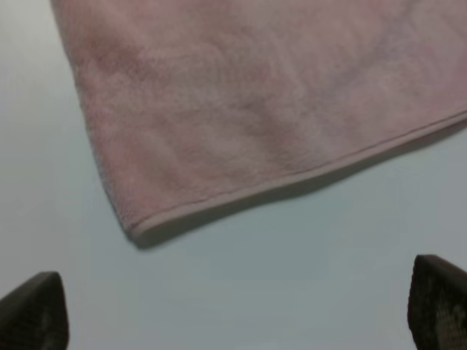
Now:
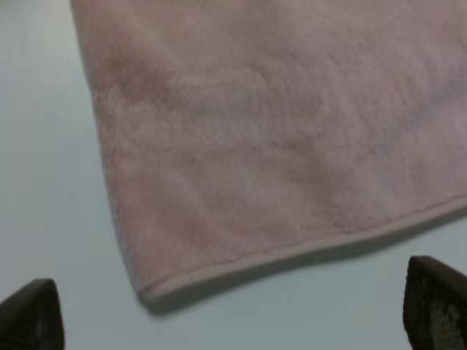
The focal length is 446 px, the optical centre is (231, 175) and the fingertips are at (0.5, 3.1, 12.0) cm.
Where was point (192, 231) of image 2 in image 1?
[168, 178]
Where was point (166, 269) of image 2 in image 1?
[149, 209]
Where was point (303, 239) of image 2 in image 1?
[260, 181]
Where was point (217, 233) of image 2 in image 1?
[189, 179]
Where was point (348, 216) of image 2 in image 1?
[296, 160]
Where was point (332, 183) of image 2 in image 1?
[281, 135]
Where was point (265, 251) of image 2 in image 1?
[229, 192]
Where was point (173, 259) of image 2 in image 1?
[154, 201]
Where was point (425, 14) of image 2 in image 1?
out of view
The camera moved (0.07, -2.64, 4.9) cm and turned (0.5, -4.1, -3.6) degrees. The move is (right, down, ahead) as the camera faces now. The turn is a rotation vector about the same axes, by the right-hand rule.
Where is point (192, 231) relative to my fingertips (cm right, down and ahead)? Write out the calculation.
In image 1: (168, 178)
Lens distortion: small
Without the rotation = (168, 178) rotated by (-0.5, 4.1, 3.6) degrees = (200, 179)
Parallax in y = 179 - 231 = -52 px
Pixels from centre = 179 - 175 = 4 px
Depth = (focal length * move down - pixels from centre * move ahead) / parallax = (446 * (-2.64) - 4 * 4.9) / (-52) = (-1177.44 - 19.6) / (-52) = -1197.04 / (-52) = 23.0 cm
Right of the camera = (x - centre x) * depth / focal length = (192 - 231) * 23.0 / 446 = -2.0 cm
Down from the camera = (y - centre y) * depth / focal length = (231 - 175) * 23.0 / 446 = 2.9 cm
From the fingertips = (right, down, depth) - fingertips = (-2.0, 2.9, 23.0) - (0.5, 3.1, 12.0) = (-2.5, -0.2, 11.0) cm
If I closed now, would that point be between the fingertips? no
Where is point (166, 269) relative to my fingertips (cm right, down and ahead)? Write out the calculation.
In image 1: (149, 209)
Lens distortion: small
Without the rotation = (149, 209) rotated by (-0.5, 4.1, 3.6) degrees = (179, 208)
Parallax in y = 208 - 269 = -61 px
Pixels from centre = 208 - 175 = 33 px
Depth = (focal length * move down - pixels from centre * move ahead) / parallax = (446 * (-2.64) - 33 * 4.9) / (-61) = (-1177.44 - 161.7) / (-61) = -1339.14 / (-61) = 22.0 cm
Right of the camera = (x - centre x) * depth / focal length = (166 - 231) * 22.0 / 446 = -3.2 cm
Down from the camera = (y - centre y) * depth / focal length = (269 - 175) * 22.0 / 446 = 4.6 cm
From the fingertips = (right, down, depth) - fingertips = (-3.2, 4.6, 22.0) - (0.5, 3.1, 12.0) = (-3.7, 1.5, 10.0) cm
If I closed now, would that point be between the fingertips? no
